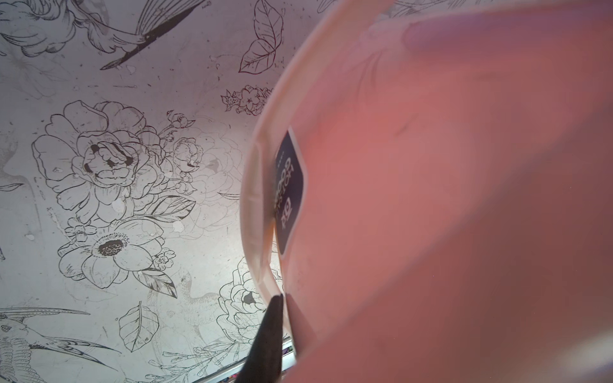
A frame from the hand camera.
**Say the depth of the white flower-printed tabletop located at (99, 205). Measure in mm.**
208 millimetres.

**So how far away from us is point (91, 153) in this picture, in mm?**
199 millimetres.

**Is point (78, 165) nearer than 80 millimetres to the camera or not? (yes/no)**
No.

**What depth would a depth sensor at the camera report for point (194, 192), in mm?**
223 millimetres.

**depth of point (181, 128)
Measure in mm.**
210 millimetres.

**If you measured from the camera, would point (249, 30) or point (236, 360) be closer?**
Point (249, 30).

